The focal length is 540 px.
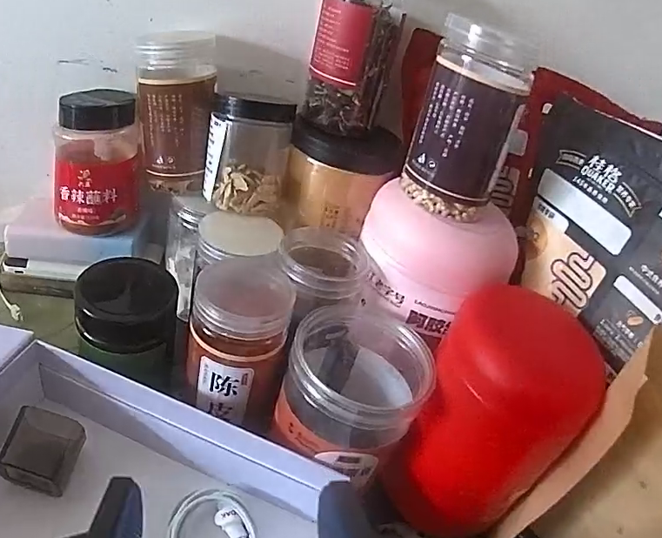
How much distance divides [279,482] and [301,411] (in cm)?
5.6

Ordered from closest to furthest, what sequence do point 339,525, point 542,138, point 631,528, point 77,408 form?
point 339,525
point 631,528
point 77,408
point 542,138

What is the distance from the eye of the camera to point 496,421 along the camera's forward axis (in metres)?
0.271

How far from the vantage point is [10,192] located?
44.0 centimetres

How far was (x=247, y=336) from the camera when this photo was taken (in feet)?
0.994

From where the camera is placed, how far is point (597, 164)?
13.24 inches

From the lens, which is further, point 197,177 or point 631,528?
point 197,177

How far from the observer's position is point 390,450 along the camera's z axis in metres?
0.302

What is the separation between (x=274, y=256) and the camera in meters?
0.342

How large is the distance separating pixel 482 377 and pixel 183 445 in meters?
0.189

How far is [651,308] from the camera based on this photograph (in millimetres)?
290

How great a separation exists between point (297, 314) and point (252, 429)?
88 mm

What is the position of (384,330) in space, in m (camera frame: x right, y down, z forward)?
(0.032, 0.036, 0.323)

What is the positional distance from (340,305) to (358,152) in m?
0.120

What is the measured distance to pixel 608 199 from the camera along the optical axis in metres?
0.325

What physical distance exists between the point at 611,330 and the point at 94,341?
339 mm

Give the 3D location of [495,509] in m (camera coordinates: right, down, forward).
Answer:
(0.111, 0.146, 0.306)

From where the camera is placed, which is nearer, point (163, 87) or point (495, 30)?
point (495, 30)

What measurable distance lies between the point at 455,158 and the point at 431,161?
0.015 m

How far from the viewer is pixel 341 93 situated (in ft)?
1.239

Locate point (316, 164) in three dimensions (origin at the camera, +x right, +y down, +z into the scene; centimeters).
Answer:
(-0.9, -7.6, 38.6)

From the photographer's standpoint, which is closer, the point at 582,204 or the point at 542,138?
the point at 582,204

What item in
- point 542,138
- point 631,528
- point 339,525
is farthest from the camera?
point 542,138
